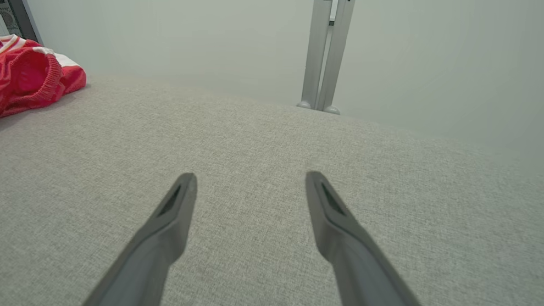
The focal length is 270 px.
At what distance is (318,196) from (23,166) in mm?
303

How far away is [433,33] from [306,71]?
25.2 cm

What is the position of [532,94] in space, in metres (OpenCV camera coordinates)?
(0.483, -0.108, 0.542)

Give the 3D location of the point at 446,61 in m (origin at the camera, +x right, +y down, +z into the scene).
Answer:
(0.336, -0.177, 0.561)

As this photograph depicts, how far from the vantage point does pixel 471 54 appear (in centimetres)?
54.1

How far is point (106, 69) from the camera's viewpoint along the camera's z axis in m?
0.86

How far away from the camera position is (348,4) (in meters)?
0.56

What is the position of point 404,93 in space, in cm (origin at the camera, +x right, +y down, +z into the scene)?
(28.1, -12.8, 61.7)

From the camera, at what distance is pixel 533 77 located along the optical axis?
529 millimetres

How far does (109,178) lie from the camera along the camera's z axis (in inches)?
9.19

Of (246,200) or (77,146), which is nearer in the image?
(246,200)

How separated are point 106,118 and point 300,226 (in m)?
0.27

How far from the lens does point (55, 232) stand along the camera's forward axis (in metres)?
0.19

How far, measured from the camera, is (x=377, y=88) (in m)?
0.63

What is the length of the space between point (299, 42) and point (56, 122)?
19.99 inches

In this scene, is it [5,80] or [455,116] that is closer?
[5,80]

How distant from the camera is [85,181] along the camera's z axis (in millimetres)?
229

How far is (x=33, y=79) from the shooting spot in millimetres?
336

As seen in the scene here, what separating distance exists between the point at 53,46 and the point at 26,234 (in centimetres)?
101.0

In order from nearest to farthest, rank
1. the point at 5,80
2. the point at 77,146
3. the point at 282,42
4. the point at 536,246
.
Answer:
the point at 536,246
the point at 77,146
the point at 5,80
the point at 282,42

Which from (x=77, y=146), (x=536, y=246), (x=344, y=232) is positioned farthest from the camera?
(x=77, y=146)

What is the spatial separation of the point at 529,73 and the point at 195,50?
713 mm

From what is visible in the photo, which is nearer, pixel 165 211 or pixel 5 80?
pixel 165 211
